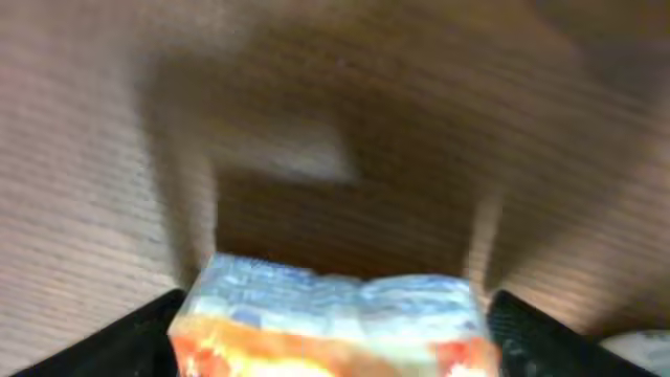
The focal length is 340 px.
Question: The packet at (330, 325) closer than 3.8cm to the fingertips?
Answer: yes

